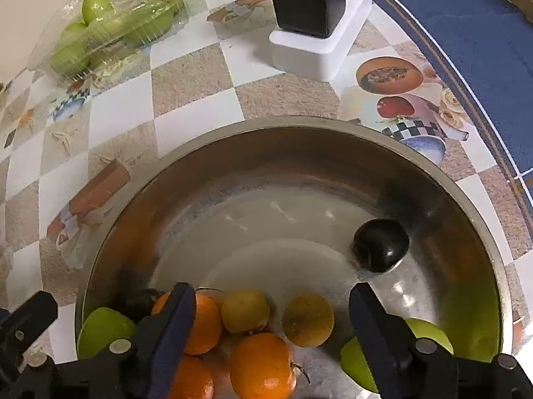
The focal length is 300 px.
Width-wise, the small brownish-yellow fruit near <308, 319> comes in at 2.4 centimetres.
